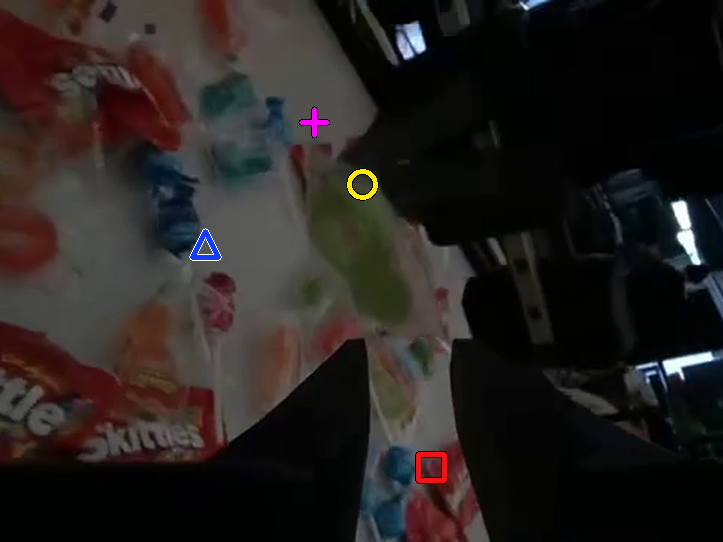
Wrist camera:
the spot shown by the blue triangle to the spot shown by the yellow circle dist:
16 centimetres
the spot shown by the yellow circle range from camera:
13 centimetres
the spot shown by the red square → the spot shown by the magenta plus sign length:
30 centimetres
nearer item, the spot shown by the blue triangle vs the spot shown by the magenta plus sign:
The spot shown by the blue triangle
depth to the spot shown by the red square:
40 centimetres
